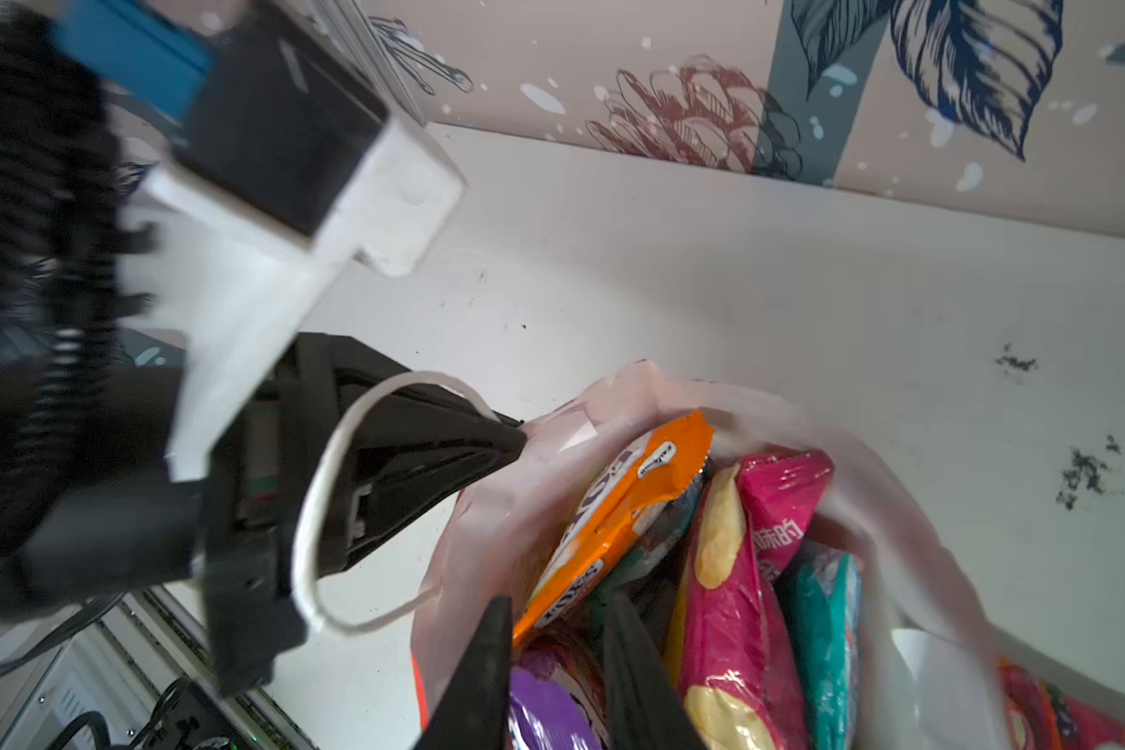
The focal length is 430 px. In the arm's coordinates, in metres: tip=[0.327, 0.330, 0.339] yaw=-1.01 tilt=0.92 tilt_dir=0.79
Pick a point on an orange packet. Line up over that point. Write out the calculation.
Orange packet: at (654, 469)
Going straight down, the gripper lands at: (646, 587)
Error right in the picture ≈ 0.019 m
Error up in the picture ≈ 0.051 m
Picture right, in the arm's axes = (cos(yaw), sin(yaw)) = (cos(-1.01), sin(-1.01)) = (0.532, -0.847)
Picture up, in the arm's axes = (-sin(yaw), cos(yaw)) = (0.847, 0.532)
Move = error right × picture right + error up × picture up = 0.019 × (0.532, -0.847) + 0.051 × (0.847, 0.532) = (0.053, 0.011) m
Goal = tip + move = (0.327, 0.330) + (0.053, 0.011) = (0.380, 0.341) m
Length of the move = √(0.053² + 0.011²) = 0.054 m
Already lined up (within 0.02 m)? 0.054 ≥ 0.02, so no
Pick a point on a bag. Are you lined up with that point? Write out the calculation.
Bag: at (927, 714)
Going straight down, the gripper lands at: (646, 587)
Error right in the picture ≈ 0.109 m
Error up in the picture ≈ -0.038 m
Picture right, in the arm's axes = (cos(yaw), sin(yaw)) = (cos(-1.01), sin(-1.01)) = (0.532, -0.847)
Picture up, in the arm's axes = (-sin(yaw), cos(yaw)) = (0.847, 0.532)
Move = error right × picture right + error up × picture up = 0.109 × (0.532, -0.847) + (-0.038) × (0.847, 0.532) = (0.026, -0.113) m
Goal = tip + move = (0.327, 0.330) + (0.026, -0.113) = (0.353, 0.217) m
Length of the move = √(0.026² + (-0.113)²) = 0.116 m
Lined up (within 0.02 m)? 0.116 ≥ 0.02, so no
